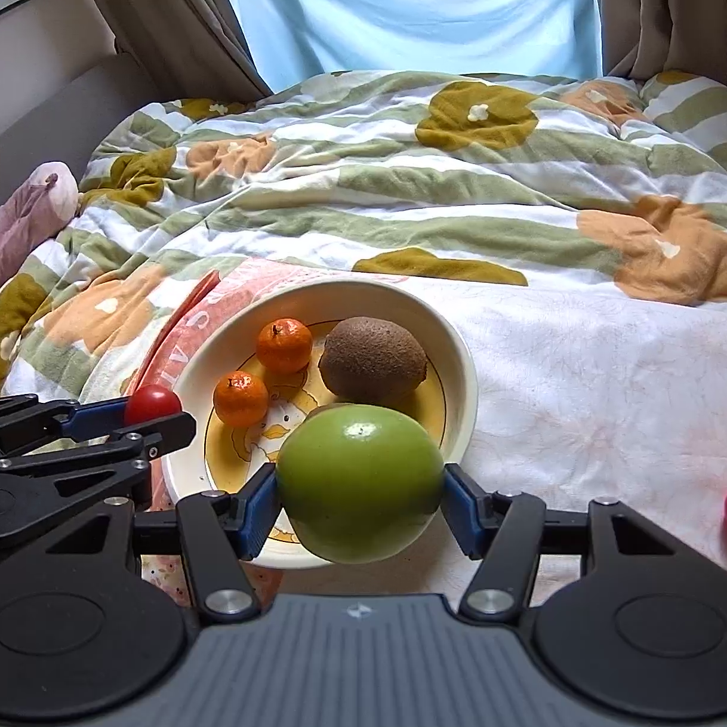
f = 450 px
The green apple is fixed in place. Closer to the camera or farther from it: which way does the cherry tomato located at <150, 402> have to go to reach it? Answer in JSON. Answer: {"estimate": "closer"}
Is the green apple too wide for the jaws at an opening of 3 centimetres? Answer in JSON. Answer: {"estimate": true}
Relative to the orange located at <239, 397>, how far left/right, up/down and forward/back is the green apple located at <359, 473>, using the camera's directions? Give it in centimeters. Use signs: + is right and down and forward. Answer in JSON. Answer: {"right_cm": 7.4, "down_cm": 0.9, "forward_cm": -15.8}
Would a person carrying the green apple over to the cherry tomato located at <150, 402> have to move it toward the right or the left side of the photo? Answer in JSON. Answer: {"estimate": "left"}
